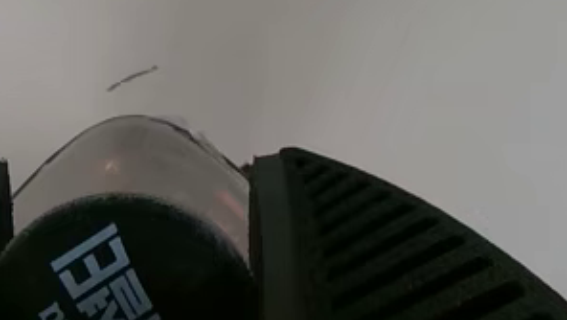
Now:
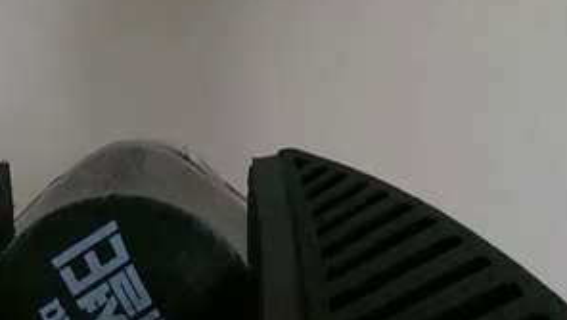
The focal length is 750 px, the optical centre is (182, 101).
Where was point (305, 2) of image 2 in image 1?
out of view
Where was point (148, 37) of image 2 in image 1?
out of view
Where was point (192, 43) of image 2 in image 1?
out of view
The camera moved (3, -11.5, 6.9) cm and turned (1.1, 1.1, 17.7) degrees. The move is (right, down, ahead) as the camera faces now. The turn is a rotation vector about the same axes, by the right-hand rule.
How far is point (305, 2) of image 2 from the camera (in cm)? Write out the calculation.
Match in image 1: out of view, so can't triangulate
Depth ≈ 28.3 cm
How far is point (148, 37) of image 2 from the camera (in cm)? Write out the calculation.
Match in image 1: out of view, so can't triangulate
Depth ≈ 28.2 cm
